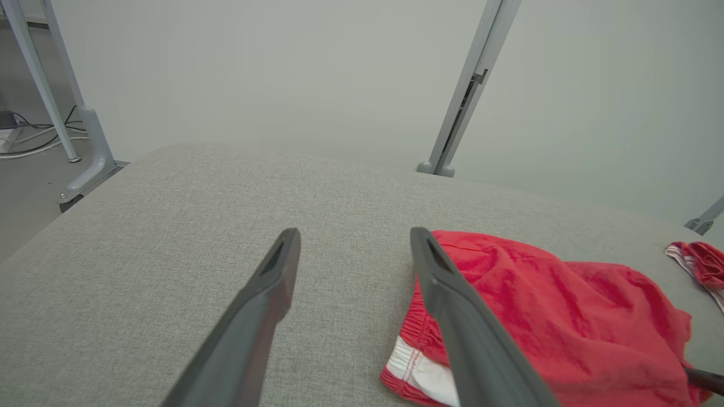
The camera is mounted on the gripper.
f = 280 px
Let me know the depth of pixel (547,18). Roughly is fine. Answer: 23 in, roughly.
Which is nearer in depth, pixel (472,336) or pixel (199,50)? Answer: It's pixel (472,336).
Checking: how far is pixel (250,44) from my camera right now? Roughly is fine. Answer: That's 25 in.
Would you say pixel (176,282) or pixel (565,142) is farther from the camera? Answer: Pixel (565,142) is the more distant one.
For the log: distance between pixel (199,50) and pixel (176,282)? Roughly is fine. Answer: That's roughly 25 in.
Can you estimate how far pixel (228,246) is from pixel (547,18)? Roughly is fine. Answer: Roughly 31 in.
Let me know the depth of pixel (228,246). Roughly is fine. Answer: It's about 11 in away.
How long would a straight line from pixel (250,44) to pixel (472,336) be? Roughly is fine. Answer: Somewhere around 30 in.
